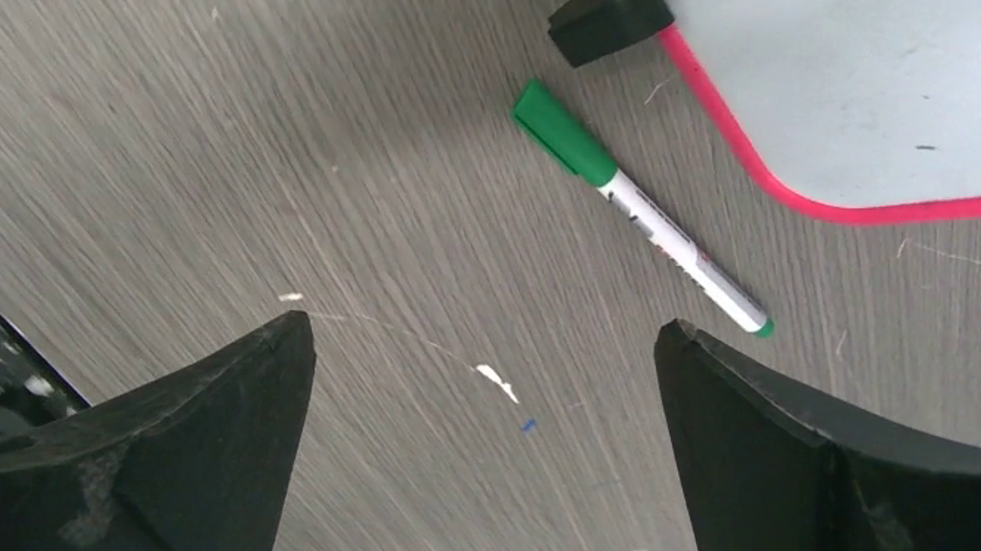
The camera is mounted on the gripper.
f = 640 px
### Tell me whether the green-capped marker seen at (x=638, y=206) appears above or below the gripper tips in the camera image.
above

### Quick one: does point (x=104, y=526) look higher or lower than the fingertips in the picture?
lower

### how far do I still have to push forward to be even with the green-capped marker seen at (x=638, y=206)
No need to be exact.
3 in

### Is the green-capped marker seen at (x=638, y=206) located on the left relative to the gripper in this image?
nope

